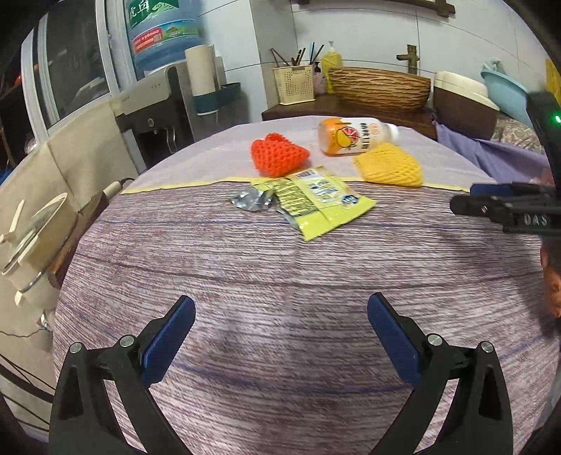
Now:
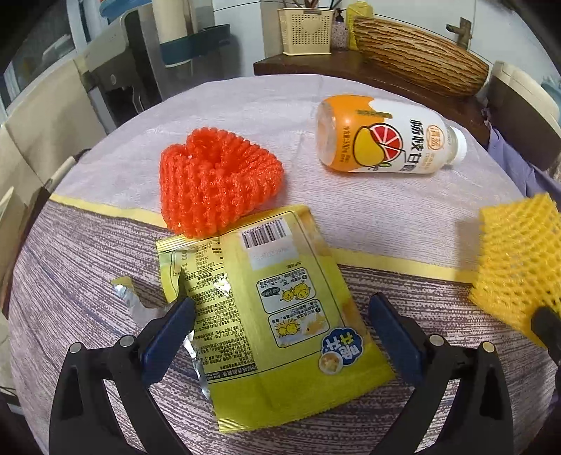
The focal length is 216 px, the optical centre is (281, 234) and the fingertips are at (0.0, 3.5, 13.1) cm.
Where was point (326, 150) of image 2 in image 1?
[324, 145]
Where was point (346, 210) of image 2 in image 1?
[339, 165]
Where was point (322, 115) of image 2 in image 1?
[320, 130]
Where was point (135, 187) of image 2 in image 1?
[215, 172]
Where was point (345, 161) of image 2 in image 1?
[334, 146]
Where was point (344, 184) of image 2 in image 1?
[335, 158]
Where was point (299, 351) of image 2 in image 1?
[332, 202]
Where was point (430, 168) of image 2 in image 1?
[375, 144]
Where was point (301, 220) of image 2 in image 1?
[320, 169]
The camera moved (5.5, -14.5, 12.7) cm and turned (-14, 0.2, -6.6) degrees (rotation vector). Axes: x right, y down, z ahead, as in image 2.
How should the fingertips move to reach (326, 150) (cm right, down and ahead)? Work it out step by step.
Same point in image 1: (324, 145)
Lens distortion: too large to triangulate
Estimated depth ≈ 14.5 cm
Right of the camera ≈ 3.2 cm
Down from the camera ≈ -6.1 cm
Offset = (right, down, depth) - fingertips = (3.2, -6.1, 14.5) - (0.0, 3.5, 13.1) = (3.2, -9.6, 1.4) cm
Between the fingers? no
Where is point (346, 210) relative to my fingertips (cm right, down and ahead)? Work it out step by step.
Same point in image 1: (339, 165)
Lens distortion: small
Without the rotation = (339, 165) rotated by (14, -0.2, 6.6) degrees = (356, 109)
Disparity in y = 109 - 210 = -101 px
Pixels from centre = 109 - 234 = -125 px
Depth = (focal length × move down - pixels from centre × move ahead) / disparity = (216 × (-14.5) - (-125) × 12.7) / (-101) = (-3132 - (-1587.5)) / (-101) = -1544.5 / (-101) = 15.3 cm
Right of the camera ≈ 4.8 cm
Down from the camera ≈ -1.8 cm
Offset = (right, down, depth) - fingertips = (4.8, -1.8, 15.3) - (0.0, 3.5, 13.1) = (4.8, -5.3, 2.2) cm
Between the fingers? no
